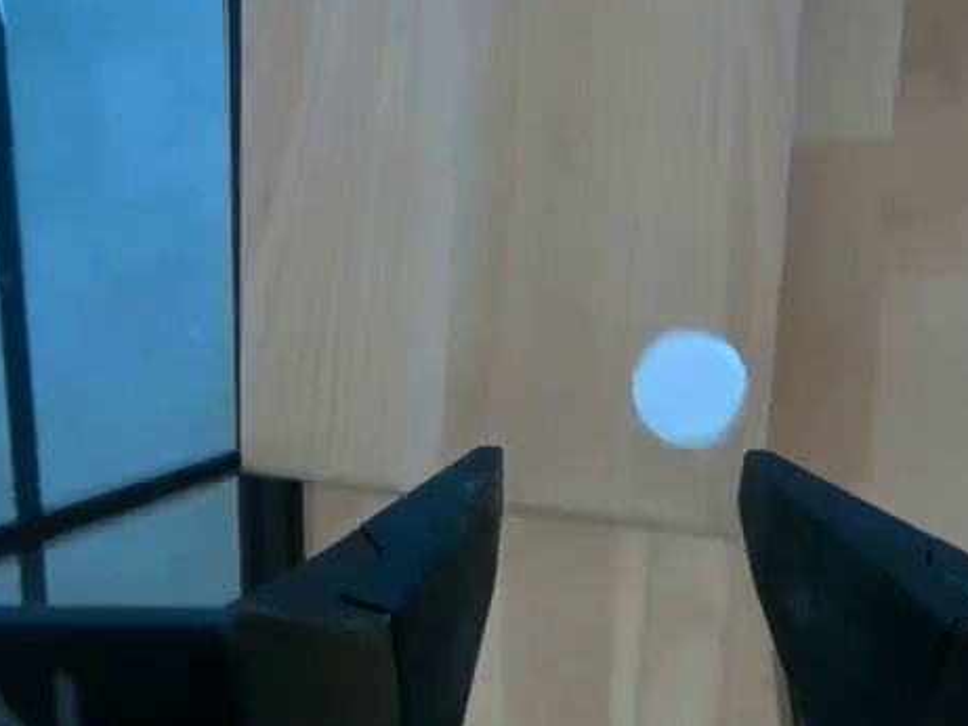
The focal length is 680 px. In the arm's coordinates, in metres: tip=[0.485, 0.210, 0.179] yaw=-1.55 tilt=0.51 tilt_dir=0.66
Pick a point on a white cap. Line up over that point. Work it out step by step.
White cap: at (691, 380)
Spot straight below the gripper: (678, 455)
Error right in the image ≈ 0.003 m
Error up in the image ≈ 0.017 m
Image right, in the arm's axes = (cos(yaw), sin(yaw)) = (cos(-1.55), sin(-1.55)) = (0.021, -1.000)
Image up, in the arm's axes = (-sin(yaw), cos(yaw)) = (1.000, 0.021)
Move = error right × image right + error up × image up = 0.003 × (0.021, -1.000) + 0.017 × (1.000, 0.021) = (0.017, -0.003) m
New position = tip + move = (0.485, 0.210) + (0.017, -0.003) = (0.502, 0.207) m
Distance to move = √(0.017² + (-0.003)²) = 0.017 m
Lined up before the move (within 0.02 m)? 0.017 < 0.02, so yes
